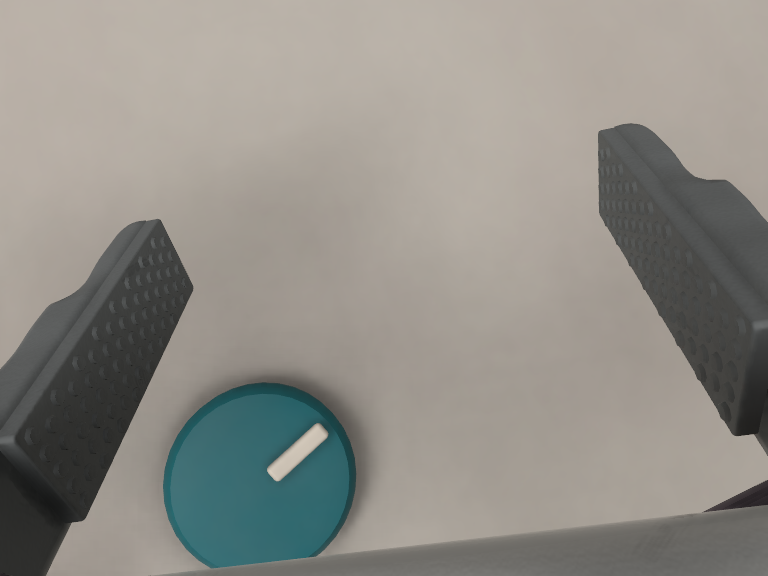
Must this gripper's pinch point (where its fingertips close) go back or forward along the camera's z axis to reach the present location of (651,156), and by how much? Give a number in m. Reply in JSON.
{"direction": "back", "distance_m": 0.029}

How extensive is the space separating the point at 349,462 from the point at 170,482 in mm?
76

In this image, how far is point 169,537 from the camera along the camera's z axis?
0.267 meters

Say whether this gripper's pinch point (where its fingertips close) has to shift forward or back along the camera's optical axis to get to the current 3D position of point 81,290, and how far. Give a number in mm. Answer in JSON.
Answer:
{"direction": "back", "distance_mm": 23}

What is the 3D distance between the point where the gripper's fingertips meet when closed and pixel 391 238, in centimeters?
15.6

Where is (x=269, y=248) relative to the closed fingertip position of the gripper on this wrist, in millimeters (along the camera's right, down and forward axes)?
(-54, -2, 144)

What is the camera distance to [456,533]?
0.956 ft

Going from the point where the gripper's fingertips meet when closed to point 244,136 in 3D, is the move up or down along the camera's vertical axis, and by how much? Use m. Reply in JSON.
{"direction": "up", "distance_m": 0.057}

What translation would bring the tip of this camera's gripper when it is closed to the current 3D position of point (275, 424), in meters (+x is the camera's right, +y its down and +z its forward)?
(-0.046, 0.077, 0.114)

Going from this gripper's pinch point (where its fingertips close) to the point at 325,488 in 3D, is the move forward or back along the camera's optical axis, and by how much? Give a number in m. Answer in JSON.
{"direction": "forward", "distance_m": 0.115}

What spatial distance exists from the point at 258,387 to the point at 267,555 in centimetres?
7.1

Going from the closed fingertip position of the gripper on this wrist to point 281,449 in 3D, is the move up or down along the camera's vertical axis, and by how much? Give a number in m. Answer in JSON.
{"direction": "down", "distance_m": 0.088}

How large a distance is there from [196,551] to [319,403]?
7.9 centimetres

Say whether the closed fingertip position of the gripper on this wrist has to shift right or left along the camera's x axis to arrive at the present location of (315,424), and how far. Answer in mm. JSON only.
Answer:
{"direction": "left", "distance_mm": 29}

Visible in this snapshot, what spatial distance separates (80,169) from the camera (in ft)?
0.908

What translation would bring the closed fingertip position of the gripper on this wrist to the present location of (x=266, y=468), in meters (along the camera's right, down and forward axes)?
(-0.049, 0.095, 0.111)

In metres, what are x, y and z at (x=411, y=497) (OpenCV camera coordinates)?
(0.013, 0.102, 0.289)

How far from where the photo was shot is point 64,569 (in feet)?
0.848

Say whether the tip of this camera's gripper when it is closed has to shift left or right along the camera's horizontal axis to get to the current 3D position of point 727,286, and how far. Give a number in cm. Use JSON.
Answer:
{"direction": "right", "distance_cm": 4.9}

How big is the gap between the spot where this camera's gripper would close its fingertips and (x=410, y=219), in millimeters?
160
